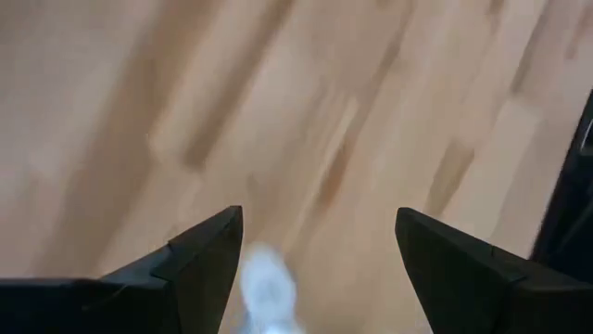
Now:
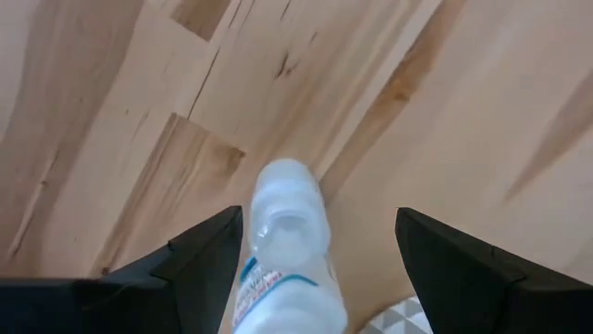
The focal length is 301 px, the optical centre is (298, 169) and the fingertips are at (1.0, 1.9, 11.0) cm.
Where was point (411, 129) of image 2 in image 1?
[340, 216]
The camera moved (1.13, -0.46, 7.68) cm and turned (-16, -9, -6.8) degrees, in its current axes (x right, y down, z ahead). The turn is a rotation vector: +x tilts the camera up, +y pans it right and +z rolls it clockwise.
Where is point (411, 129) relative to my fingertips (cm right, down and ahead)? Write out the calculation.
In image 1: (340, 216)
Lens distortion: small, but the shift is too small to rely on once the turn is undone
Depth by eye ~ 17.3 cm
Right of the camera = (x - centre x) * depth / focal length = (411 - 298) * 17.3 / 301 = 6.5 cm
Down from the camera = (y - centre y) * depth / focal length = (129 - 169) * 17.3 / 301 = -2.3 cm
Offset = (right, down, depth) - fingertips = (6.5, -2.3, 17.3) - (1.0, 1.9, 11.0) = (5.5, -4.2, 6.3) cm
Between the fingers? no
